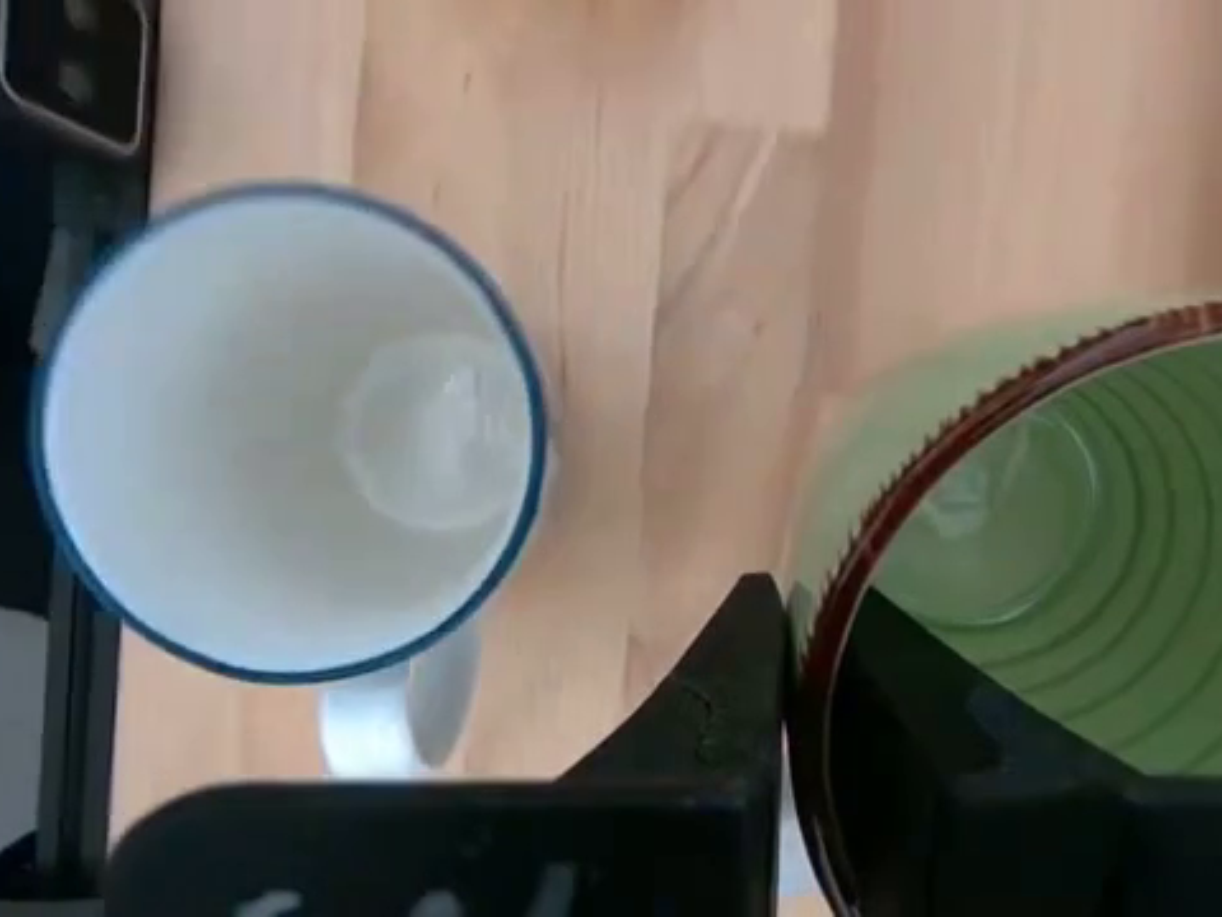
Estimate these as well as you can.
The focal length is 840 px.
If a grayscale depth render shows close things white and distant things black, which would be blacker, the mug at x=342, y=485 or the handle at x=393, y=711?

The mug.

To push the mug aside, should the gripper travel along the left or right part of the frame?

Left.

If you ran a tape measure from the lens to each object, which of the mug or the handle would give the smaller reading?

The handle.

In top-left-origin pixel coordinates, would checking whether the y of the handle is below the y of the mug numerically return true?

No.

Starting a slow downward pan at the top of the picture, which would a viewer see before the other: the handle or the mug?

The mug.

